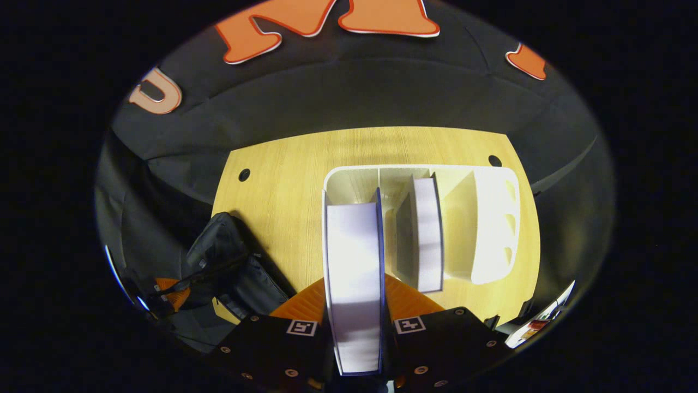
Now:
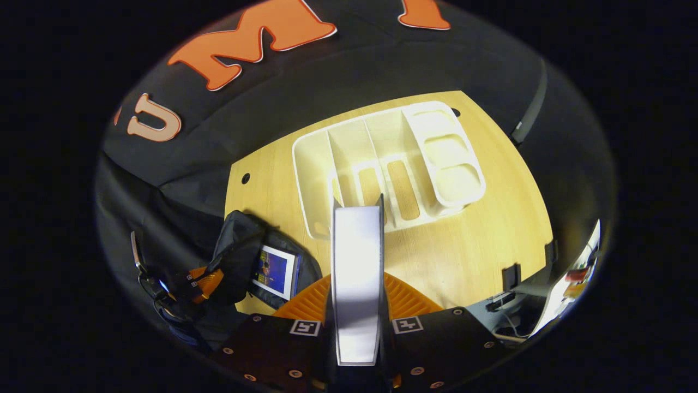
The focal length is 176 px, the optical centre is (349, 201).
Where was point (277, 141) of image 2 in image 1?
[290, 140]
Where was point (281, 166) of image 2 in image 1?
[289, 172]
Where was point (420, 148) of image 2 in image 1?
[474, 212]
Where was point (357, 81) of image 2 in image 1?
[413, 98]
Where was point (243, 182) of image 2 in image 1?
[240, 179]
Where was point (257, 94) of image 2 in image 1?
[287, 80]
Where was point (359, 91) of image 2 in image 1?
[409, 110]
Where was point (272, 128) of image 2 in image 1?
[290, 124]
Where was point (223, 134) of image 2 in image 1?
[228, 118]
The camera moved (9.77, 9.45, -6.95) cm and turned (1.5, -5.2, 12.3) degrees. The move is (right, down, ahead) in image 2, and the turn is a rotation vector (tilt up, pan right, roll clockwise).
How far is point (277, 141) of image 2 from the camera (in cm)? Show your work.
In image 1: (290, 140)
Lens distortion: too large to triangulate
Depth by eye: about 65.5 cm
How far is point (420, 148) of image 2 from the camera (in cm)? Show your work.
In image 1: (474, 212)
Lens distortion: too large to triangulate
Depth by eye: about 29.2 cm
